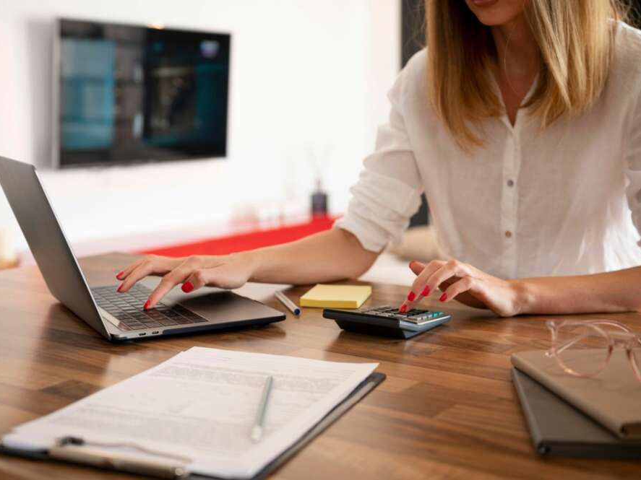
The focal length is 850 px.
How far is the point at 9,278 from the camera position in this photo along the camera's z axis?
5.22 ft

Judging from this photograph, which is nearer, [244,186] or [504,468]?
[504,468]

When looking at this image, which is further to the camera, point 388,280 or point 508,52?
point 388,280

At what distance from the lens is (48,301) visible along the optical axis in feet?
4.56

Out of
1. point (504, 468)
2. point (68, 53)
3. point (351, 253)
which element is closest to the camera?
point (504, 468)

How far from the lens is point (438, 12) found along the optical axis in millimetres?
1670

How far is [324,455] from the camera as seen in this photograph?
28.5 inches

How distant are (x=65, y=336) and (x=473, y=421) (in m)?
0.61

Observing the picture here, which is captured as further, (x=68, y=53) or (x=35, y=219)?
(x=68, y=53)

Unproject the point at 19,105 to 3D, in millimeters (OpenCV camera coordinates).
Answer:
(-1375, -615, 3875)

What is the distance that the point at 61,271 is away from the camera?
1205 millimetres

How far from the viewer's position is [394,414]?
826 mm

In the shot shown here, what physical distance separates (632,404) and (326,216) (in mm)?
4601

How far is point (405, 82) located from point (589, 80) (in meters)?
0.40

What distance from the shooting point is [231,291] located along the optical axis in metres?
1.43

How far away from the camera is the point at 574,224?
1674 mm

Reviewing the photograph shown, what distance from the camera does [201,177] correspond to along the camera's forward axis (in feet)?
16.0

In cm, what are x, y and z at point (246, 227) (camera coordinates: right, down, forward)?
(-42, -7, 484)

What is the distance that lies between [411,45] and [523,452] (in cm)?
526

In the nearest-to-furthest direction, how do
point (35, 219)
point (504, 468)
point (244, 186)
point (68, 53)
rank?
point (504, 468) < point (35, 219) < point (68, 53) < point (244, 186)

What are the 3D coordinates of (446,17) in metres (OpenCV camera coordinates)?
(0.25, -0.44, 1.67)

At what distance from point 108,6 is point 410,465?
12.8ft

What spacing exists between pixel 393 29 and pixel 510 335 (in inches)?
200
